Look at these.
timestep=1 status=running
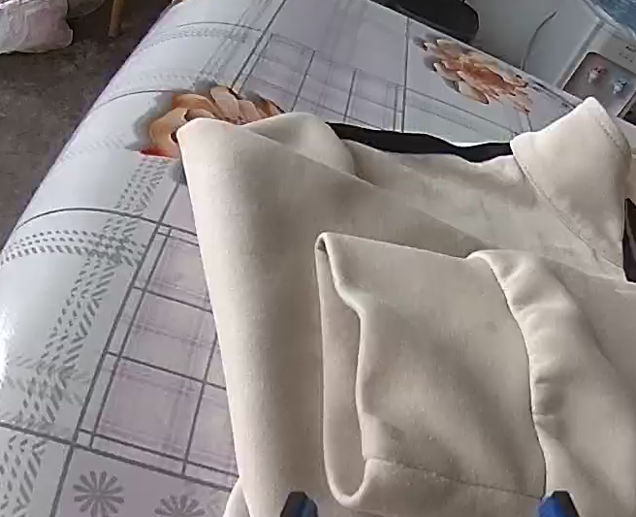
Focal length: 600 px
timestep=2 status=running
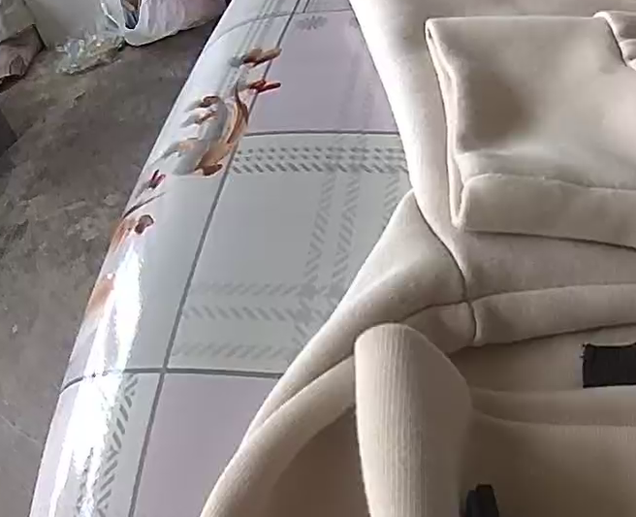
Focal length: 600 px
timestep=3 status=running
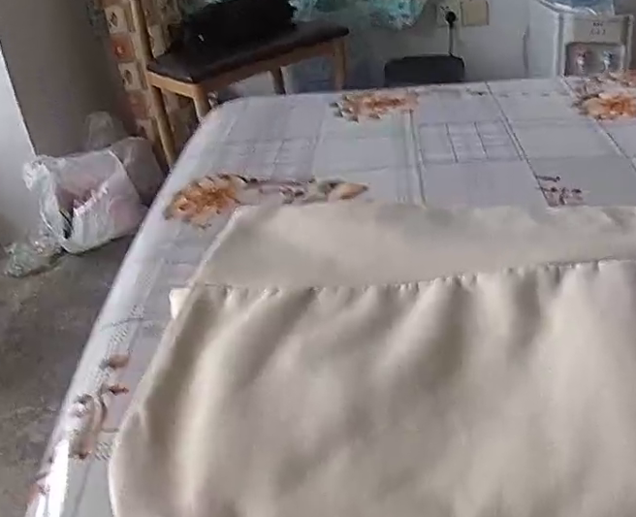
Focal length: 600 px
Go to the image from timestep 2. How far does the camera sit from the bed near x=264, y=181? The camera is 20 cm from the bed near x=264, y=181.
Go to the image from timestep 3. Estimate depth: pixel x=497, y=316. That's 30 cm.
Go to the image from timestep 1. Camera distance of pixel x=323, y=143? 27 cm, roughly.
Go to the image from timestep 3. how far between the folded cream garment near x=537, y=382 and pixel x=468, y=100 Roughly 48 cm in a straight line.
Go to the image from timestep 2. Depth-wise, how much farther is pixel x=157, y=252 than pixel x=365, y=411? 9 cm more distance.
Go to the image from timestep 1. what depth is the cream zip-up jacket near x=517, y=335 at 20 cm or so.
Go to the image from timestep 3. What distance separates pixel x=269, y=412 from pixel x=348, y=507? Approximately 7 cm.
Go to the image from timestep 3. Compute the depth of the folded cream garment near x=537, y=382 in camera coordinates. Close to 26 cm.
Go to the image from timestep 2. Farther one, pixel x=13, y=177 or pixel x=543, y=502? Pixel x=13, y=177.
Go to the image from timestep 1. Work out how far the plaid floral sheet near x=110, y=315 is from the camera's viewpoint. About 20 cm.
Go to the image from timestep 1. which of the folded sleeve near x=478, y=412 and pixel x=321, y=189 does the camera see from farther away My answer is pixel x=321, y=189.
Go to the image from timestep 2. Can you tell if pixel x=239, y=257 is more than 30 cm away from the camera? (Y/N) N.
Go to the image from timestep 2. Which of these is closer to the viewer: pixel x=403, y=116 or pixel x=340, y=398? Pixel x=340, y=398 is nearer.
